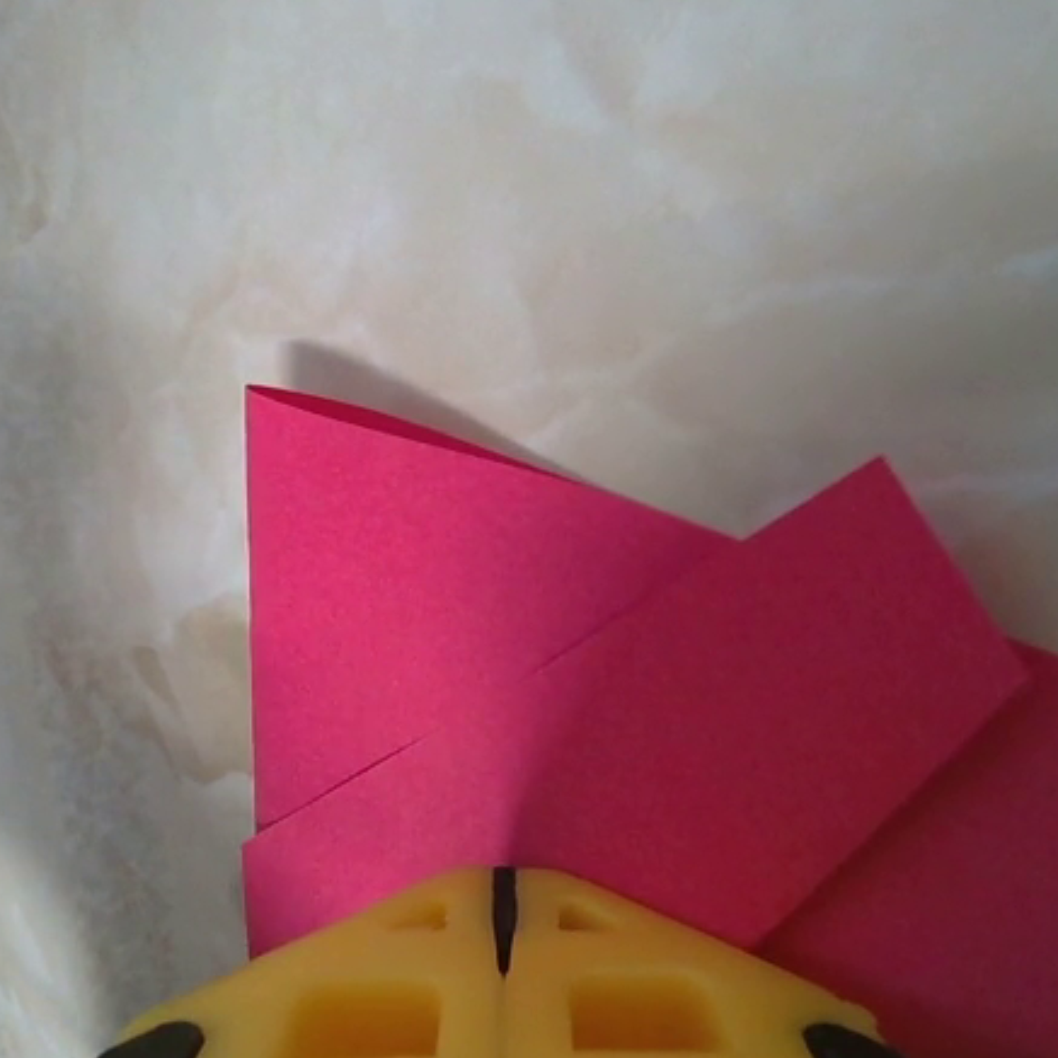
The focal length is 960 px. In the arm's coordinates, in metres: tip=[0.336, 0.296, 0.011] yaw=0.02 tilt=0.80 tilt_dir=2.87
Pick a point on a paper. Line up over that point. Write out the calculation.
Paper: at (698, 696)
Where the gripper would land: (527, 908)
Offset right in the picture ~ 0.020 m
Offset up in the picture ~ 0.029 m
Picture right, in the arm's axes = (cos(yaw), sin(yaw)) = (cos(0.02), sin(0.02)) = (1.000, 0.020)
Picture up, in the arm's axes = (-sin(yaw), cos(yaw)) = (-0.020, 1.000)
Move = offset right * picture right + offset up * picture up = 0.020 * (1.000, 0.020) + 0.029 * (-0.020, 1.000) = (0.019, 0.029) m
Target = tip + move = (0.336, 0.296) + (0.019, 0.029) = (0.355, 0.325) m
Distance to move = sqrt(0.019**2 + 0.029**2) = 0.035 m
Lined up already (within 0.02 m)? 0.035 >= 0.02, so no
